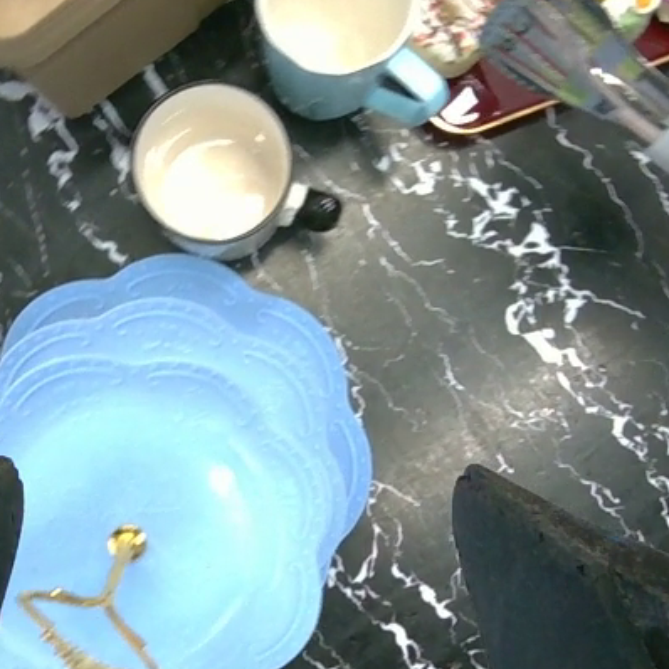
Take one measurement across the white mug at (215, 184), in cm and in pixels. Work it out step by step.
Real size: about 8.3 cm
Endpoints: (161, 224), (286, 134)
Size in pixels = sqrt((286 - 161)^2 + (224 - 134)^2) = 154 px
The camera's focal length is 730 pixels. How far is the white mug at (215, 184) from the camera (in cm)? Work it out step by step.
Depth = focal length * real size / size in pixels = 730 * 8.3 / 154 = 39.3 cm
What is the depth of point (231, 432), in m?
0.284
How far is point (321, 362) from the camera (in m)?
0.470
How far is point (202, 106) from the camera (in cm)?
38.9
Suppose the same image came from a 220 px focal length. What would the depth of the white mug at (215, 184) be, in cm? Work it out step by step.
Depth = focal length * real size / size in pixels = 220 * 8.3 / 154 = 11.9 cm
